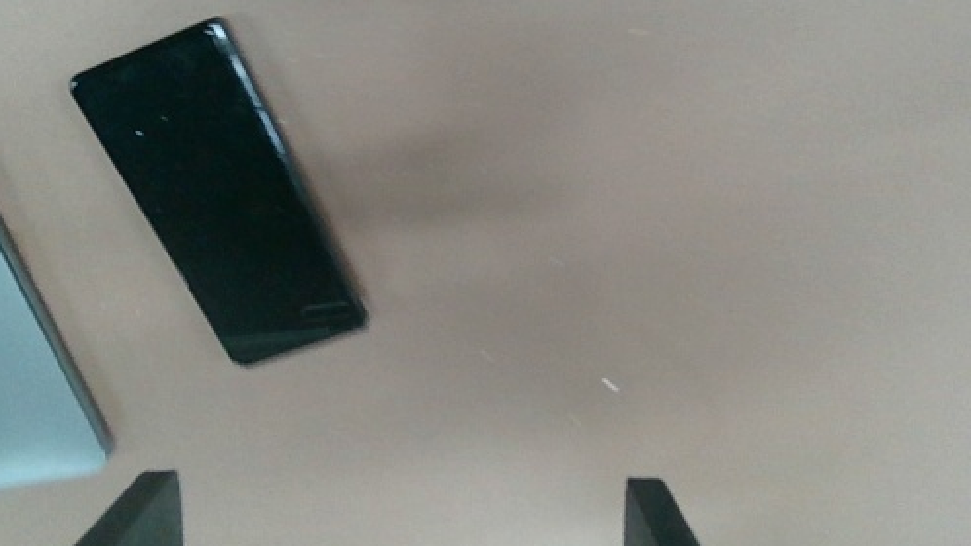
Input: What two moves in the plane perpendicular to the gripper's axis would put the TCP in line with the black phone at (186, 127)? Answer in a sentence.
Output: You'd move 0.108 m left and 0.080 m up.
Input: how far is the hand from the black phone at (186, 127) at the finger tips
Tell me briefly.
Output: approx 0.222 m
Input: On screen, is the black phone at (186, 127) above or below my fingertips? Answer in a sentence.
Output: The black phone at (186, 127) appears above the fingertips in the picture.
